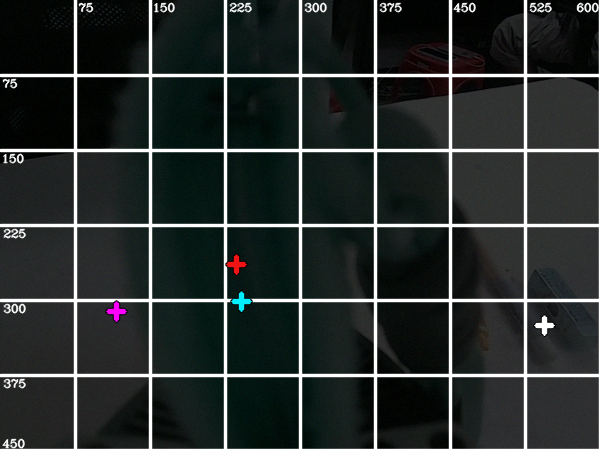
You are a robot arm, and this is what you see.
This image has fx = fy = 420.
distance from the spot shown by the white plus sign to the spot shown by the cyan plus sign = 27.3 centimeters
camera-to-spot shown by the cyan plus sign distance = 8.0 centimeters
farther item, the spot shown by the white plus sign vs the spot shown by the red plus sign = The spot shown by the white plus sign
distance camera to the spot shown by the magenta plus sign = 28.1 centimeters
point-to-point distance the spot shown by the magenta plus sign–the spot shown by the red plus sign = 23.4 centimeters
